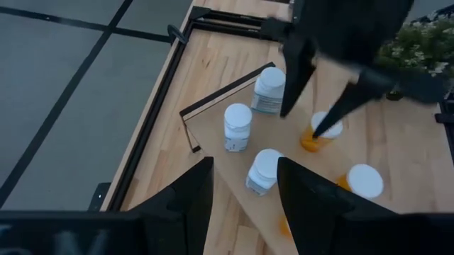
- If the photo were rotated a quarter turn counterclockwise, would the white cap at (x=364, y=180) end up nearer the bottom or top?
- top
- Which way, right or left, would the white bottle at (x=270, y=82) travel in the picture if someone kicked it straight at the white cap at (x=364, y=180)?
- right
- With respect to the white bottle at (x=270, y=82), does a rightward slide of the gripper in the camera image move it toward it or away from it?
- toward it
